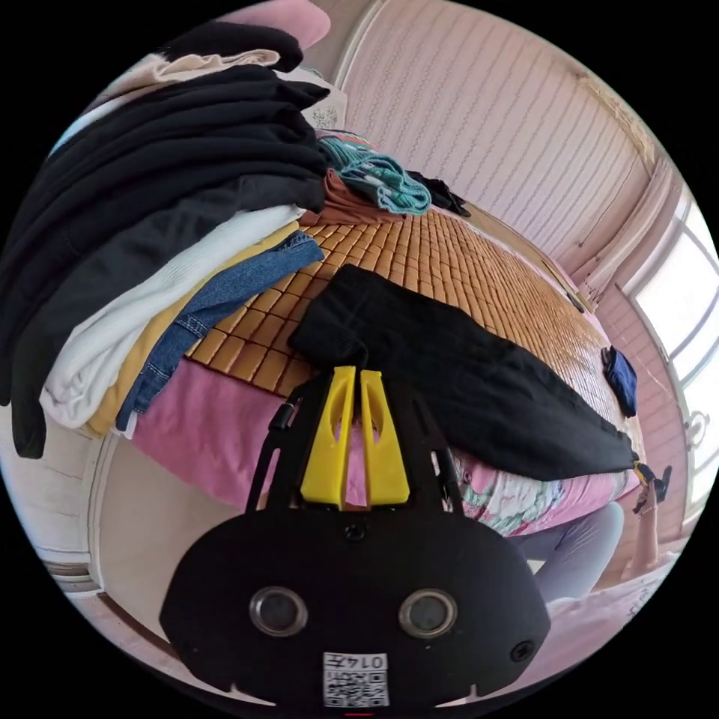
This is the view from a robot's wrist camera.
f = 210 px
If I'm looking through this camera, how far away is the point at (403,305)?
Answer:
Estimated at 0.294 meters.
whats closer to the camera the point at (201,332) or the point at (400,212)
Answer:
Should be the point at (201,332).
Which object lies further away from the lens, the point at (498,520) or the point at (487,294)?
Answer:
The point at (487,294) sits farther back.
